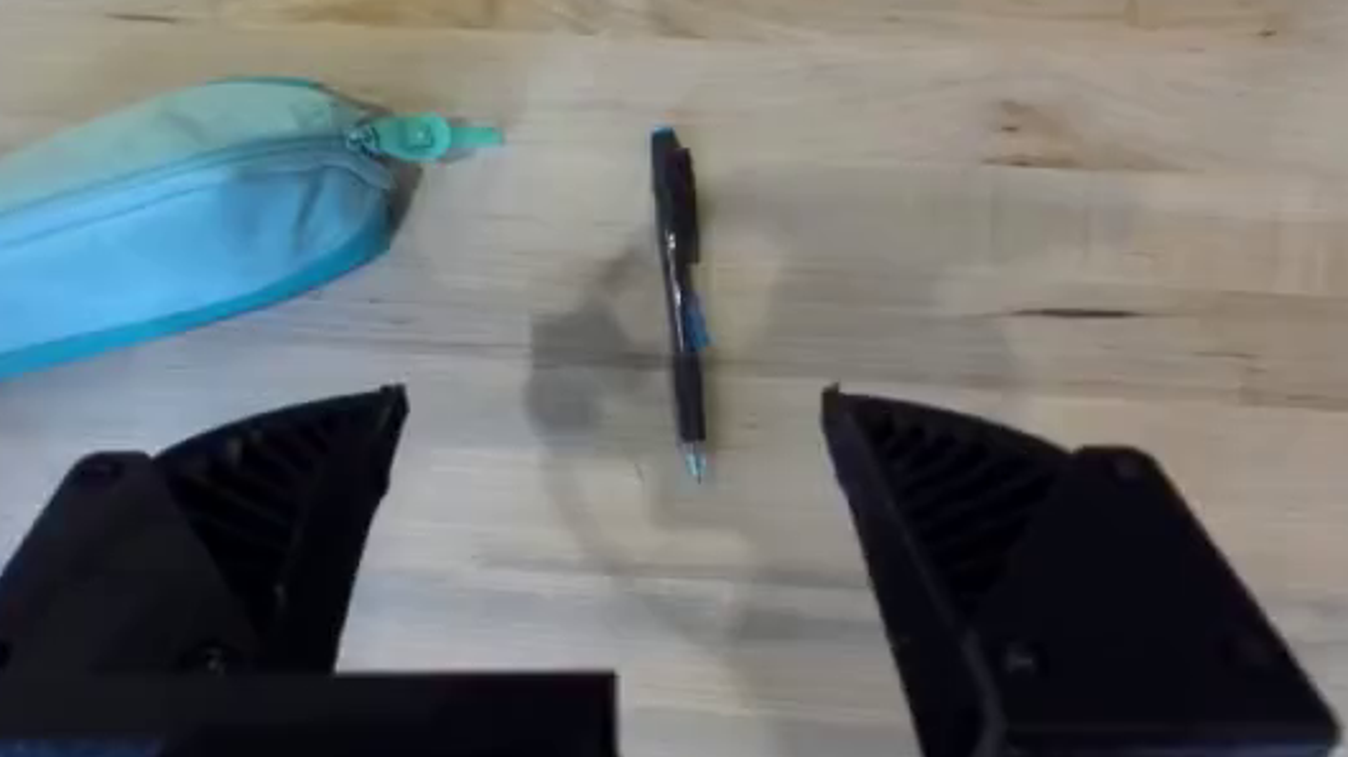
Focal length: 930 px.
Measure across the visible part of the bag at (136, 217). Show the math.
True size ~ 9.1 cm
Endpoints: (106, 116), (170, 331)
Size in pixels = sqrt((170 - 106)**2 + (331 - 116)**2) = 224 px
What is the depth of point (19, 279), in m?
0.33
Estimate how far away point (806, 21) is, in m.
0.38
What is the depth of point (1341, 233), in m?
0.37
